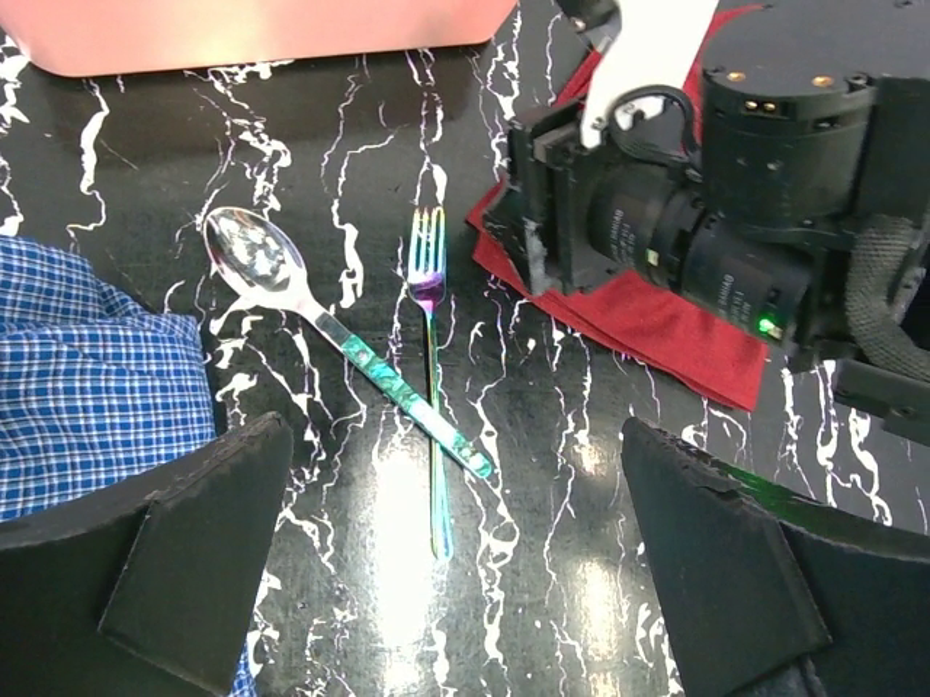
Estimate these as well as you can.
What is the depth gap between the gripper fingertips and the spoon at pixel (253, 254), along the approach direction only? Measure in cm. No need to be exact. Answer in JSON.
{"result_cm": 15}
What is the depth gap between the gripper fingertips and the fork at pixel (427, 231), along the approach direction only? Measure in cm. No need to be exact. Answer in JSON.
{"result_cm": 21}
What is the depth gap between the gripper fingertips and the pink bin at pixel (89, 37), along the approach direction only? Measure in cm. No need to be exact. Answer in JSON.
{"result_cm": 21}
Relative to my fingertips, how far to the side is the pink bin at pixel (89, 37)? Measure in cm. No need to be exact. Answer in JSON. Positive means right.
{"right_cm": -18}
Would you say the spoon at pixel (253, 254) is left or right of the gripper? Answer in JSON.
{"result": "left"}
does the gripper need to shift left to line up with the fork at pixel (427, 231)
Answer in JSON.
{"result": true}
